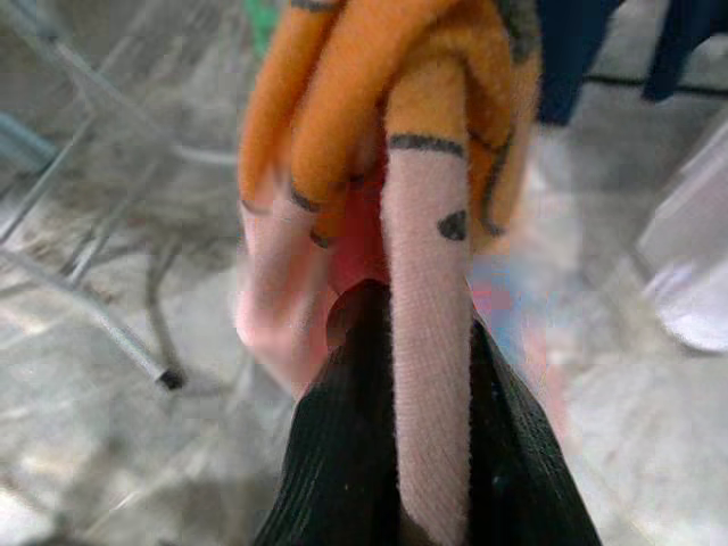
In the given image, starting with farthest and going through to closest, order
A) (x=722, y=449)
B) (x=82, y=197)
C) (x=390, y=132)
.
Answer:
(x=82, y=197) → (x=722, y=449) → (x=390, y=132)

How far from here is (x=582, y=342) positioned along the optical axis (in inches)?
27.83

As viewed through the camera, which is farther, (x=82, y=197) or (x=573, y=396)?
(x=82, y=197)

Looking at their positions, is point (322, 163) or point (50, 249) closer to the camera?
point (322, 163)

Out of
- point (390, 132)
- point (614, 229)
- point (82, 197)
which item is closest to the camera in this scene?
point (390, 132)

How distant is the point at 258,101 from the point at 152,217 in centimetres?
97.2

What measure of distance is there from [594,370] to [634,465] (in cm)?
13.4

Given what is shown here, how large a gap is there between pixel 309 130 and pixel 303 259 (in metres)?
0.027

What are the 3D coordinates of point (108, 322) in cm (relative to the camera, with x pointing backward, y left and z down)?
(-84.3, 47.0, 10.3)

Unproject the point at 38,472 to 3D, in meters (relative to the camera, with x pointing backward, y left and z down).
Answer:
(-0.738, 0.525, 0.332)

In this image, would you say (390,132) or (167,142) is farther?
(167,142)

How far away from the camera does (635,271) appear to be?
2.505 feet

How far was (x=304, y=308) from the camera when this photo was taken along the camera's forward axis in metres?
0.097

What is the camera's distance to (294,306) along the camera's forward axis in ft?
0.314

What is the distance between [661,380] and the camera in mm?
668

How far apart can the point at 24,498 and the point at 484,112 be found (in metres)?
0.943

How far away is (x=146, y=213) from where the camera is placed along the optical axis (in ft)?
3.126

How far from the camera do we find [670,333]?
2.285ft

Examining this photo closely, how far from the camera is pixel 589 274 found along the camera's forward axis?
30.33 inches

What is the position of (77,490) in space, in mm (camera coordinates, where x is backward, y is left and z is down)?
(-711, 445, 349)

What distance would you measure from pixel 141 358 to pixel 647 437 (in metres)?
0.805

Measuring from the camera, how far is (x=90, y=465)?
0.728m
